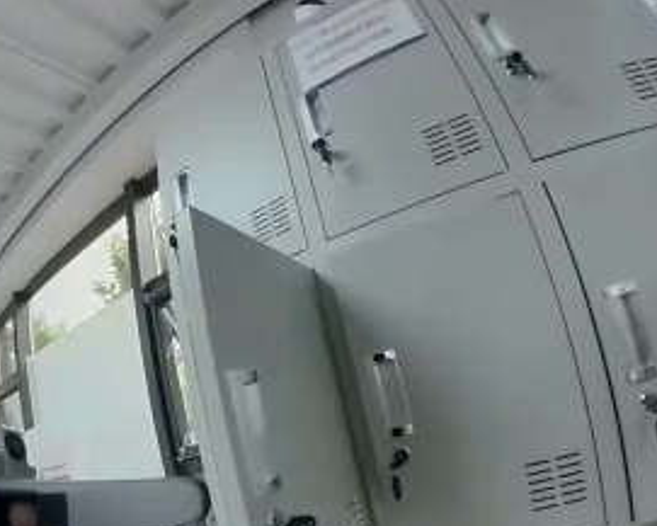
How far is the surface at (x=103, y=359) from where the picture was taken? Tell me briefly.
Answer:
The range from the camera to the surface at (x=103, y=359) is 192.0 centimetres.
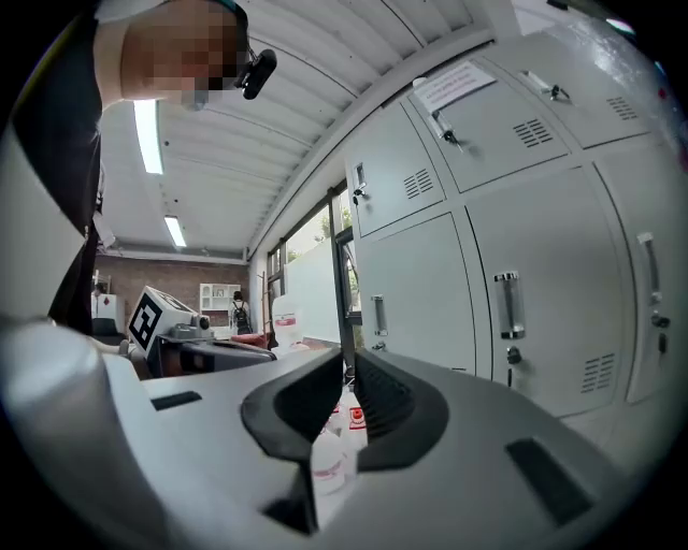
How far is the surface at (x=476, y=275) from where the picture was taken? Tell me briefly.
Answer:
The range from the camera to the surface at (x=476, y=275) is 25.1 centimetres.
